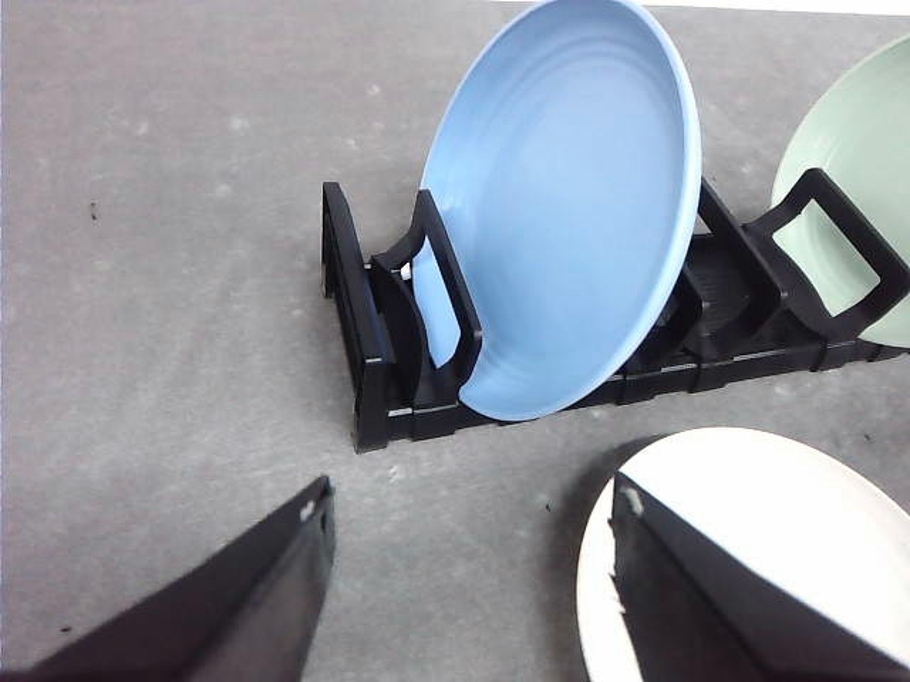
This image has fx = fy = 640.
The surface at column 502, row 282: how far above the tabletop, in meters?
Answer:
Its height is 0.052 m.
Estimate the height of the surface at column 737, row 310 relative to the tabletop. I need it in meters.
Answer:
Its height is 0.041 m.
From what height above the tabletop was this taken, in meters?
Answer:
It's 0.310 m up.
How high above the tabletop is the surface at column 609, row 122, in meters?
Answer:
Its height is 0.148 m.
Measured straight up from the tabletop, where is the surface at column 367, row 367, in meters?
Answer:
It's 0.075 m up.
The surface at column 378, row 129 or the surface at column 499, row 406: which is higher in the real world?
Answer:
The surface at column 499, row 406 is higher.
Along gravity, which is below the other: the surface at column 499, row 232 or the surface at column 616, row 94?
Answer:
It's the surface at column 499, row 232.
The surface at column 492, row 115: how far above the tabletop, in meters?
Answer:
Its height is 0.103 m.
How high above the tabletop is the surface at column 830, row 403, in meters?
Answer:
It's 0.000 m up.
